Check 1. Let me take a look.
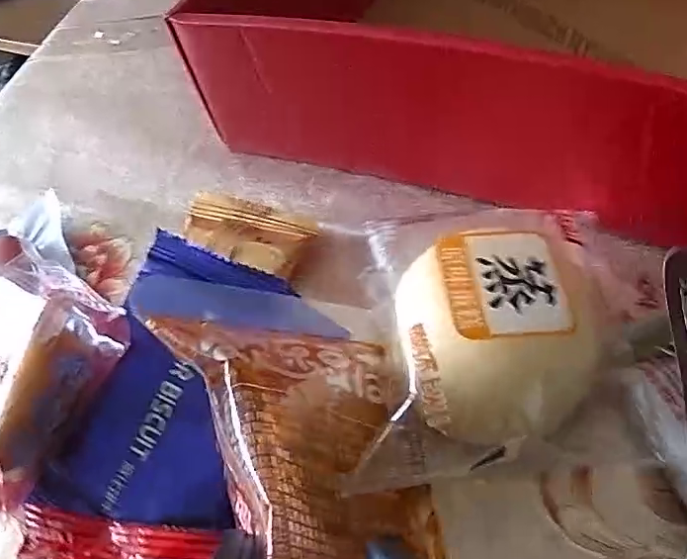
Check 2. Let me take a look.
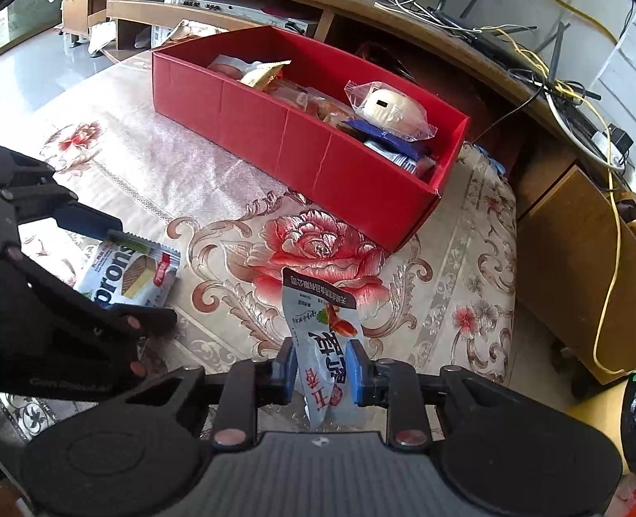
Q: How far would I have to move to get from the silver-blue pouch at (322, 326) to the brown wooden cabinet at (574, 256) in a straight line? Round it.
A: 0.42 m
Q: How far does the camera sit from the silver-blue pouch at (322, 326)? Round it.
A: 0.14 m
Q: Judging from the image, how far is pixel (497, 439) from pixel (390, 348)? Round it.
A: 0.15 m
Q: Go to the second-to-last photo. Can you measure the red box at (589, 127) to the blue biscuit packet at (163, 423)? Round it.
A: 0.15 m
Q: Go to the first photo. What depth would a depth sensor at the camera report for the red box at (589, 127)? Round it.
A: 0.21 m
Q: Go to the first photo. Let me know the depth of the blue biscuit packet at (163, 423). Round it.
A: 0.21 m
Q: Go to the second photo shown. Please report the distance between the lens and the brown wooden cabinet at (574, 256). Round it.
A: 0.34 m
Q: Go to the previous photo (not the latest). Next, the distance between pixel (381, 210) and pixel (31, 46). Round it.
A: 0.62 m
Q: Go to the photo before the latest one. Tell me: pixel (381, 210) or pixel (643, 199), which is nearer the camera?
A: Pixel (643, 199)
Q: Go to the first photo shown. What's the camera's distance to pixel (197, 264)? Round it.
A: 0.24 m
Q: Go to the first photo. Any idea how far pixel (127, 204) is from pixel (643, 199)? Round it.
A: 0.20 m
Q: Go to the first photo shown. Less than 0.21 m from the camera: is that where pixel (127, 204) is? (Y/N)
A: N
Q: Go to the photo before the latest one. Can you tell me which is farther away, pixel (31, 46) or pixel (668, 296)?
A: Pixel (31, 46)
